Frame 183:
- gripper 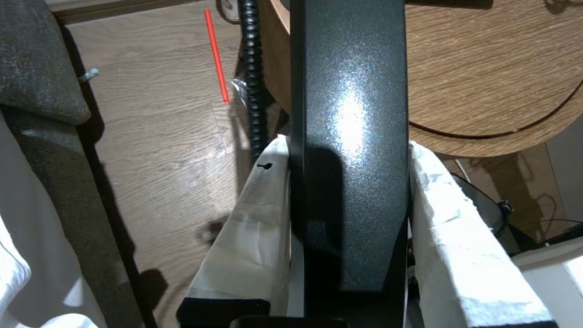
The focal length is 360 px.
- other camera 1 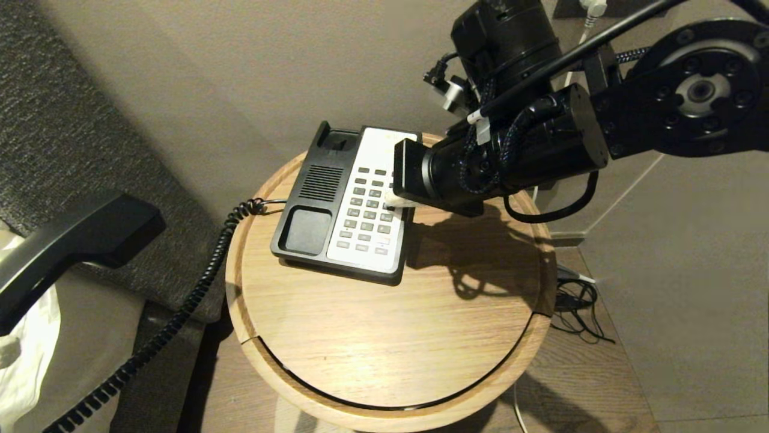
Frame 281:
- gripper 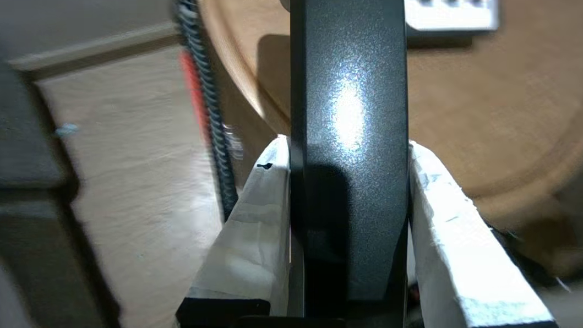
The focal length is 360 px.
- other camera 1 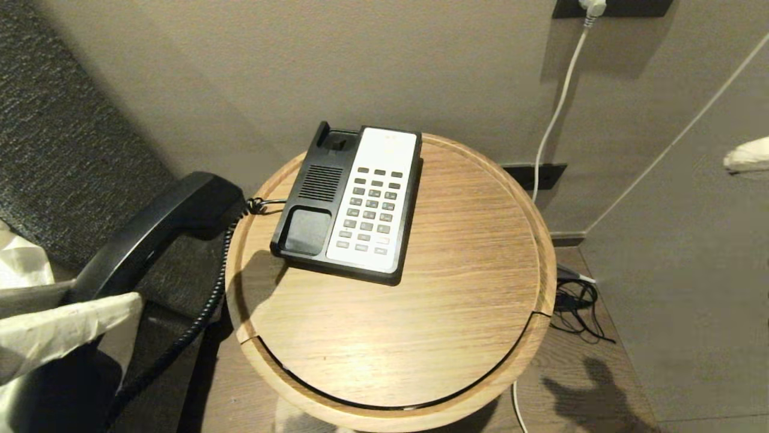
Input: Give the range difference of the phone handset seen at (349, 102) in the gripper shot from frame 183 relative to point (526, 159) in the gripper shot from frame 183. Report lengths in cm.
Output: -93.1
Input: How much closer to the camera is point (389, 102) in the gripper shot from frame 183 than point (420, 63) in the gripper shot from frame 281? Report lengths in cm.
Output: 19.0
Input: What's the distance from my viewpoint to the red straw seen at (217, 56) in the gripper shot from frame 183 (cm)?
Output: 87.2
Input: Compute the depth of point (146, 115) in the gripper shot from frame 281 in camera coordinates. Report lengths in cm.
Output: 82.2
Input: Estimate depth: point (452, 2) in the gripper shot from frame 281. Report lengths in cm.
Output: 25.7
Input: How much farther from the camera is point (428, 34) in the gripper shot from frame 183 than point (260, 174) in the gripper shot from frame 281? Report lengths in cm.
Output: 21.9
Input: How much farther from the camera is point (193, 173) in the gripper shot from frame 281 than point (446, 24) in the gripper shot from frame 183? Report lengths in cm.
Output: 50.8
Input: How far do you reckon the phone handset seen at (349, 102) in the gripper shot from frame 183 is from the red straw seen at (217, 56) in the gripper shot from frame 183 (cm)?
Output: 83.8
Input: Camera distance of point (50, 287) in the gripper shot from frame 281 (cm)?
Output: 52.4
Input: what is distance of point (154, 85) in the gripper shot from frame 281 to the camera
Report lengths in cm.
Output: 83.5
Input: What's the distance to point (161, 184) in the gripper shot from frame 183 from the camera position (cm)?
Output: 82.5
